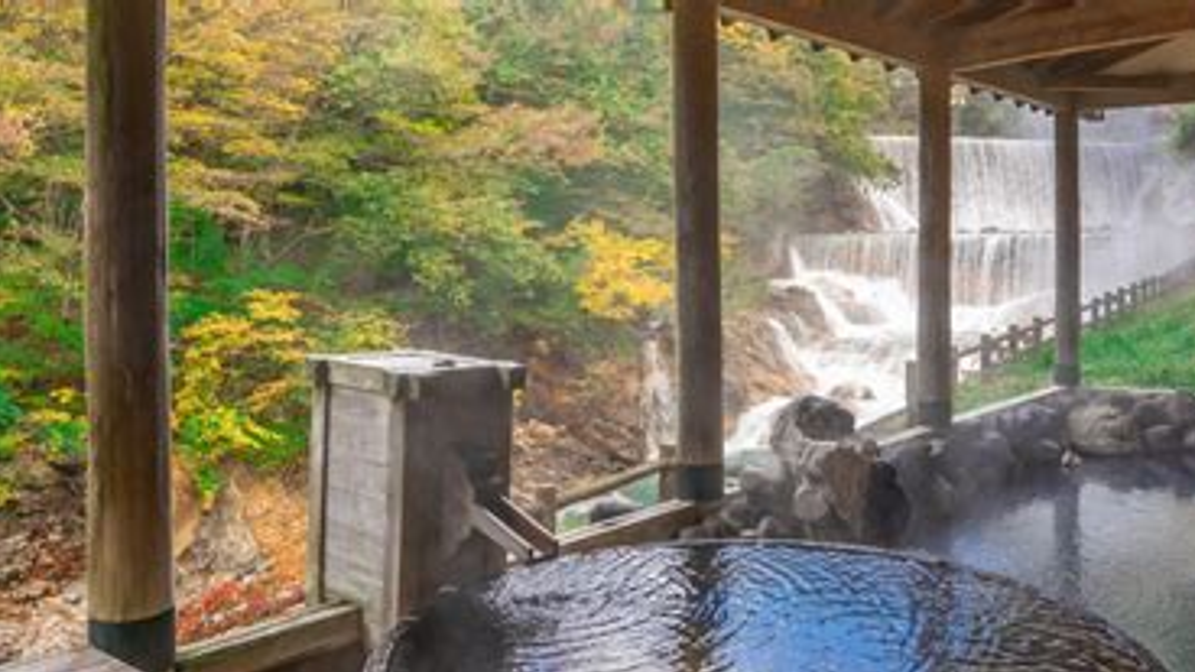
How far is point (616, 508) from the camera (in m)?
5.23
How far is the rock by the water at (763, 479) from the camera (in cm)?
546.1
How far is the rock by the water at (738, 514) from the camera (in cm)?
526.2
